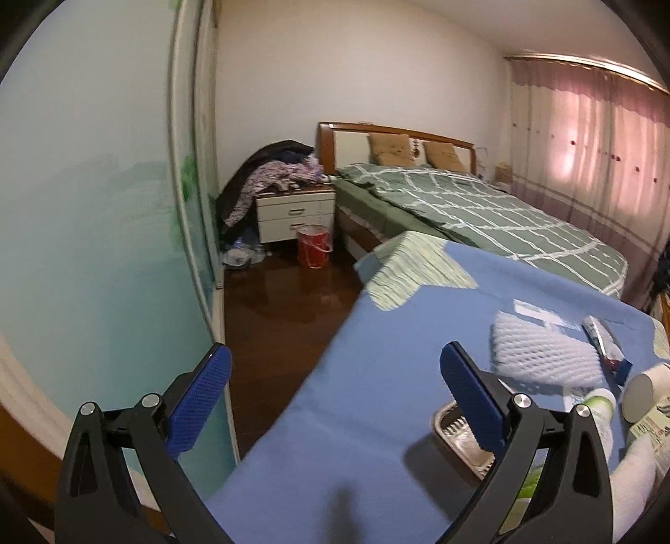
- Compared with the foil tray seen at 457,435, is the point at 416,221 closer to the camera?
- no
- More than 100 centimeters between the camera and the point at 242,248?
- yes
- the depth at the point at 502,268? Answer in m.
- Approximately 0.32 meters.
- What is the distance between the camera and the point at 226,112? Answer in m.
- Estimated at 1.62 meters.
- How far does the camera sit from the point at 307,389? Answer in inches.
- Roughly 7 inches.
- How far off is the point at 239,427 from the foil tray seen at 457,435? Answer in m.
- Estimated: 0.96 meters.
